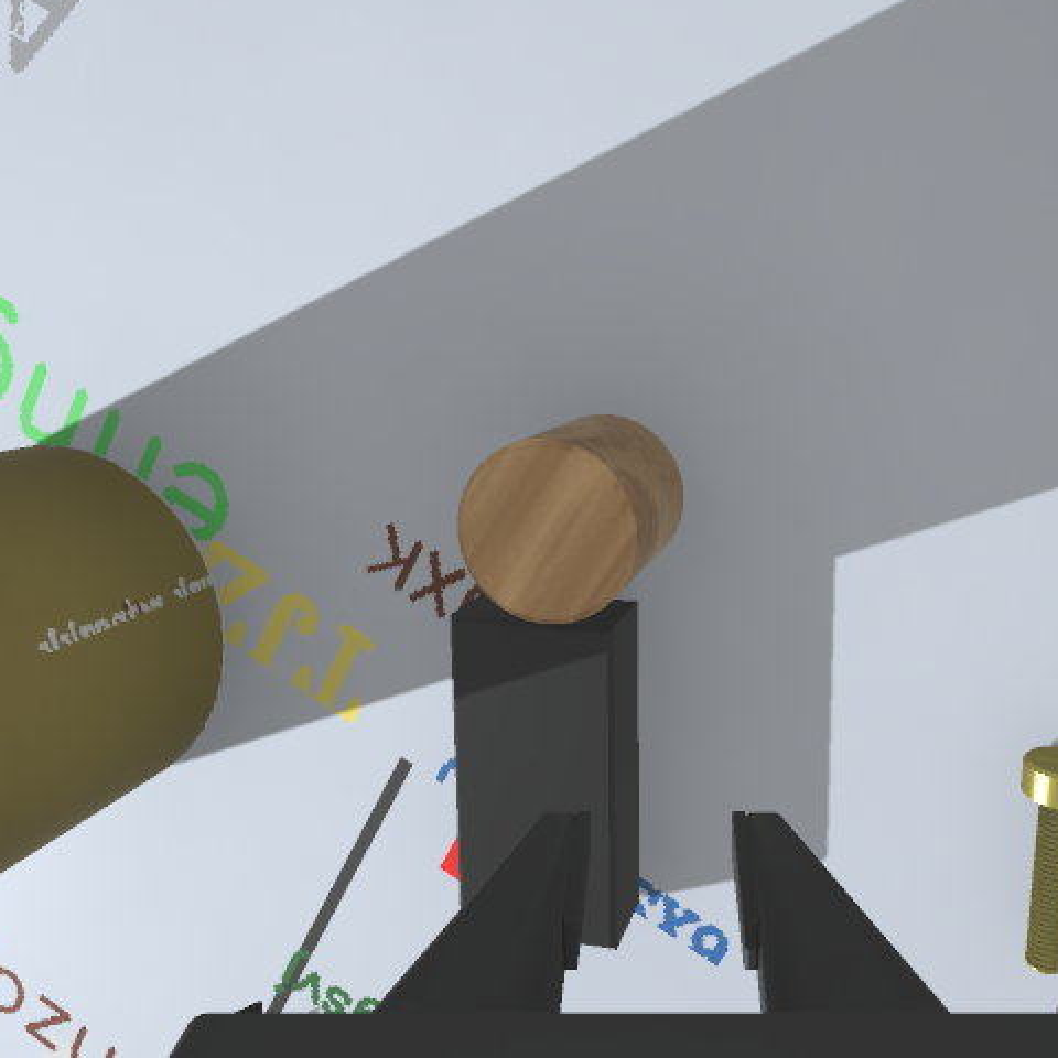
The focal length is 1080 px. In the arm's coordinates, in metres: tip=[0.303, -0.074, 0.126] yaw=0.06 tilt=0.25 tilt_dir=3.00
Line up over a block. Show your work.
Block: pixel (549, 746)
Spot straight below the gripper: (742, 668)
Offset right in the picture ≈ -0.028 m
Offset up in the picture ≈ -0.010 m
Picture right, in the arm's axes = (cos(yaw), sin(yaw)) = (cos(0.06), sin(0.06)) = (0.998, 0.060)
Picture up, in the arm's axes = (-sin(yaw), cos(yaw)) = (-0.060, 0.998)
Move = offset right * picture right + offset up * picture up = -0.028 * (0.998, 0.060) + (-0.010) * (-0.060, 0.998) = (-0.027, -0.012) m
Goal = tip + move = (0.303, -0.074) + (-0.027, -0.012) = (0.276, -0.086) m
Distance to move = sqrt((-0.027)^2 + (-0.012)^2) = 0.030 m
Lined up already (within 0.02 m)? 0.030 >= 0.02, so no
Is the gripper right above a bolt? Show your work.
Bolt: pixel (1054, 849)
Spot straight below the gripper: (742, 668)
Offset right in the picture ≈ 0.049 m
Offset up in the picture ≈ -0.022 m
Picture right, in the arm's axes = (cos(yaw), sin(yaw)) = (cos(0.06), sin(0.06)) = (0.998, 0.060)
Picture up, in the arm's axes = (-sin(yaw), cos(yaw)) = (-0.060, 0.998)
Move = offset right * picture right + offset up * picture up = 0.049 * (0.998, 0.060) + (-0.022) * (-0.060, 0.998) = (0.050, -0.019) m
Goal = tip + move = (0.303, -0.074) + (0.050, -0.019) = (0.353, -0.093) m
Distance to move = sqrt(0.050^2 + (-0.019)^2) = 0.053 m
Lined up (within 0.02 m)? 0.053 >= 0.02, so no
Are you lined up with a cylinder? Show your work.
Cylinder: pixel (569, 516)
Spot straight below the gripper: (742, 668)
Offset right in the picture ≈ -0.018 m
Offset up in the picture ≈ 0.030 m
Picture right, in the arm's axes = (cos(yaw), sin(yaw)) = (cos(0.06), sin(0.06)) = (0.998, 0.060)
Picture up, in the arm's axes = (-sin(yaw), cos(yaw)) = (-0.060, 0.998)
Move = offset right * picture right + offset up * picture up = -0.018 * (0.998, 0.060) + 0.030 * (-0.060, 0.998) = (-0.020, 0.029) m
Goal = tip + move = (0.303, -0.074) + (-0.020, 0.029) = (0.283, -0.045) m
Distance to move = sqrt((-0.020)^2 + 0.029^2) = 0.035 m
Lined up (within 0.02 m)? 0.035 >= 0.02, so no
